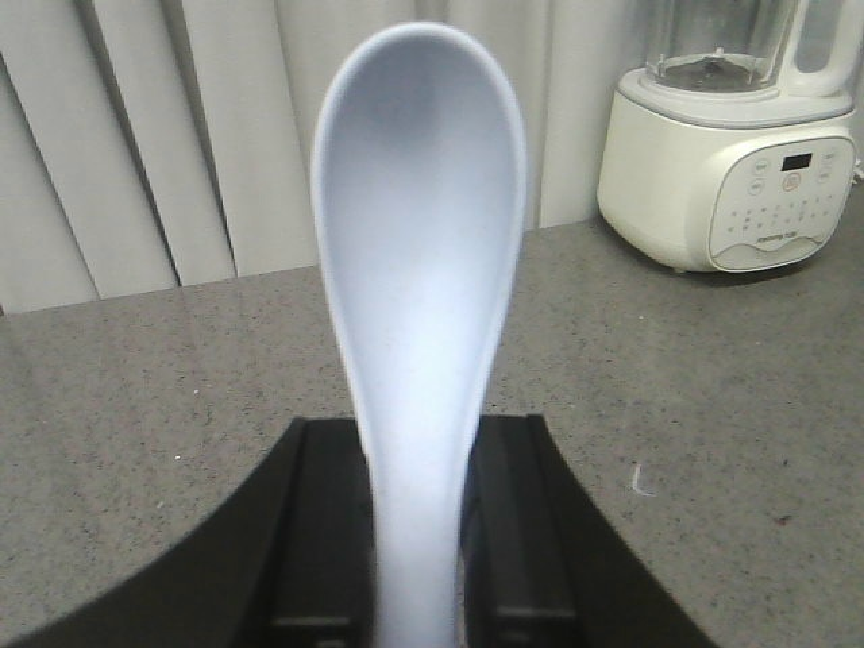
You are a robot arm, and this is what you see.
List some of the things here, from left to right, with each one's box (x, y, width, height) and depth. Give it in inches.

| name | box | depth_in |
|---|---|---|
| white curtain | [0, 0, 641, 312] | 24.8 |
| white blender | [598, 0, 266, 273] | 23.3 |

